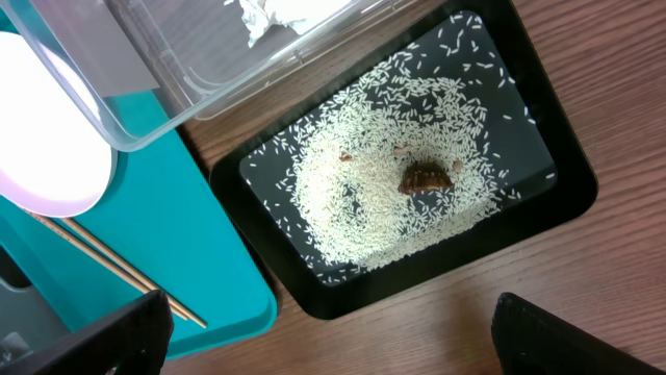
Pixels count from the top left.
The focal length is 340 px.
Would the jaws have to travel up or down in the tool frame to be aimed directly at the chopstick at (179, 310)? Down
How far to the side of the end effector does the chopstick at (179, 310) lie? Left 18.5 cm
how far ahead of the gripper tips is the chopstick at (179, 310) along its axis 23.6 cm
